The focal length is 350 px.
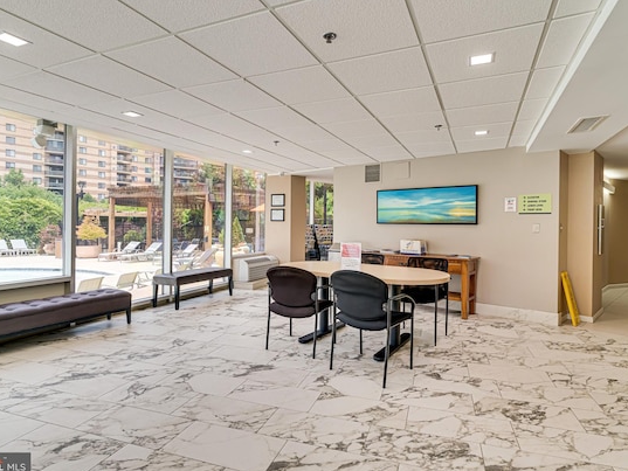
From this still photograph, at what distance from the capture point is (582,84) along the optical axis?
2.70 metres

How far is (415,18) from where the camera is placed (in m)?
2.08

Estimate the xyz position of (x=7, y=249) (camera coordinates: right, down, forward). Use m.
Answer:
(-3.75, 0.17, 4.43)

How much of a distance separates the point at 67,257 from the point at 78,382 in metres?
2.43

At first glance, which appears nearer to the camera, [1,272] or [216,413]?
[216,413]

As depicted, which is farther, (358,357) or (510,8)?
(358,357)

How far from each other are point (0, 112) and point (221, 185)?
3.85 m

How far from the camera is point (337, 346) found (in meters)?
4.13

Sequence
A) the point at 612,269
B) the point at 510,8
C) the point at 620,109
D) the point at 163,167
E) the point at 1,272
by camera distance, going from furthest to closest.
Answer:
the point at 612,269 → the point at 163,167 → the point at 1,272 → the point at 620,109 → the point at 510,8

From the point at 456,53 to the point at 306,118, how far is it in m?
1.93

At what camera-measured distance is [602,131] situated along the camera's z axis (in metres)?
4.00

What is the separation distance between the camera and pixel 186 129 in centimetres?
469

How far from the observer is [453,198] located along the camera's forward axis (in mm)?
5835

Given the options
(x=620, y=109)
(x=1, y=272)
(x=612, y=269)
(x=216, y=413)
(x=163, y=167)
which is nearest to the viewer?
(x=216, y=413)

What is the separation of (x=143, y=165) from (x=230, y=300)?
2820 mm

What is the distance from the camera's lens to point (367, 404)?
109 inches

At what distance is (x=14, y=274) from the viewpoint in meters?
4.45

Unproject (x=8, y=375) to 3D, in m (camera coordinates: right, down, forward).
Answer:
(-2.77, 1.27, 3.31)

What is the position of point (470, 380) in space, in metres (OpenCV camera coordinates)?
(1.43, 1.32, 3.19)

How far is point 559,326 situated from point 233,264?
6098mm

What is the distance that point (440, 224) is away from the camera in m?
6.02

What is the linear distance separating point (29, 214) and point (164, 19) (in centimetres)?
379

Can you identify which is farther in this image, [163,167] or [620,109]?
[163,167]
